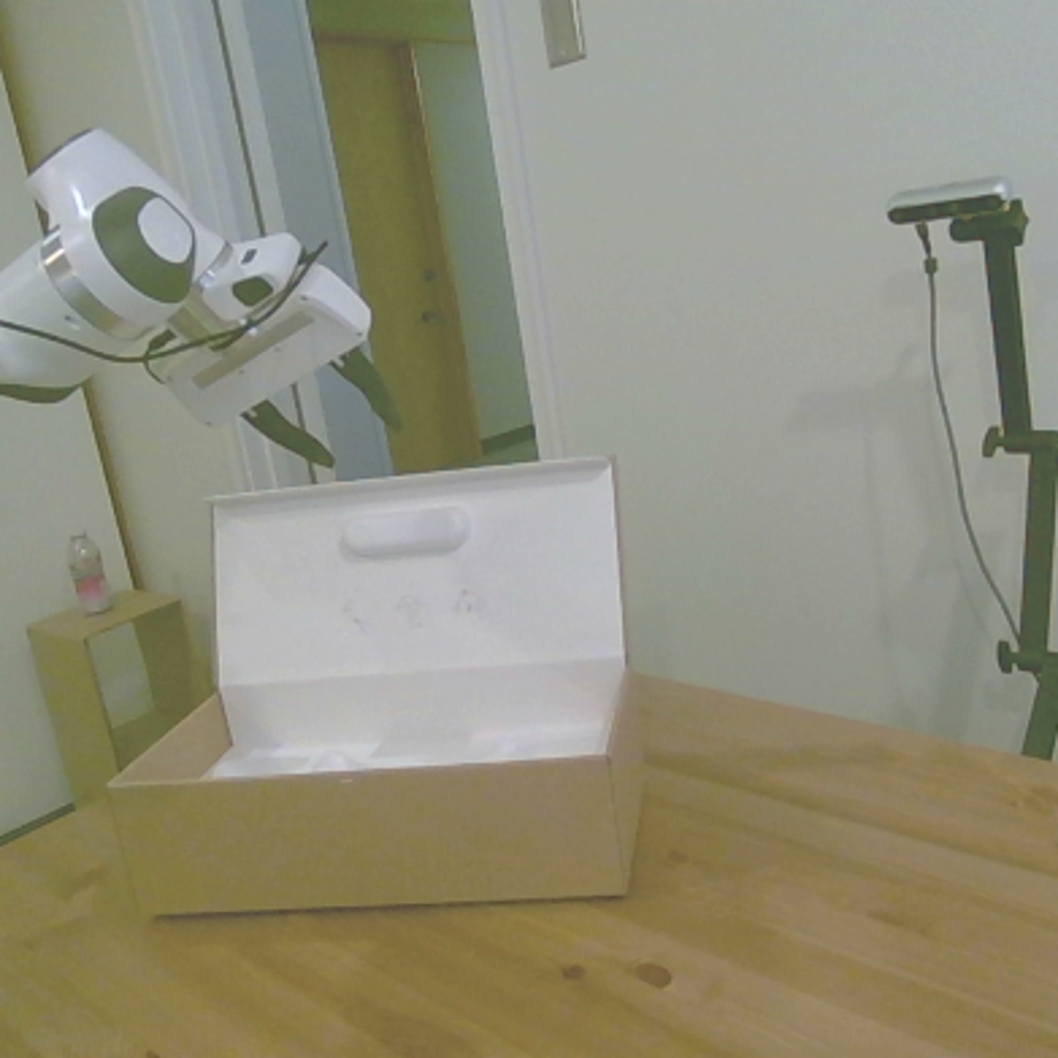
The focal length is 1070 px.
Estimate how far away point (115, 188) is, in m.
0.794
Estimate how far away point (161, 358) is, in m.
0.950
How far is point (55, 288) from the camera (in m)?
0.754
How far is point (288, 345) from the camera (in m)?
0.920
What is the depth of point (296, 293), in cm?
87.6
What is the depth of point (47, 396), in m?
0.813
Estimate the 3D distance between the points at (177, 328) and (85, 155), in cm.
14.8
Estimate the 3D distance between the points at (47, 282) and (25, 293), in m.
0.020
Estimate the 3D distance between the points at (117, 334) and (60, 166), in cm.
13.2
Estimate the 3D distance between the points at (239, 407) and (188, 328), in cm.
10.5
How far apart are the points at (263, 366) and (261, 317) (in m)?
0.060
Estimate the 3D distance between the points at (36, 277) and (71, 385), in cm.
9.3
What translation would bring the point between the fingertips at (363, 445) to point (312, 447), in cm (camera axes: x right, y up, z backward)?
-4.8, -0.3, 0.3
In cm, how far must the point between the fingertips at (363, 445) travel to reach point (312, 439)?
5.0
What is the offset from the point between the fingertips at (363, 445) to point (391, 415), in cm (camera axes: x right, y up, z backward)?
3.3, 2.5, 3.2
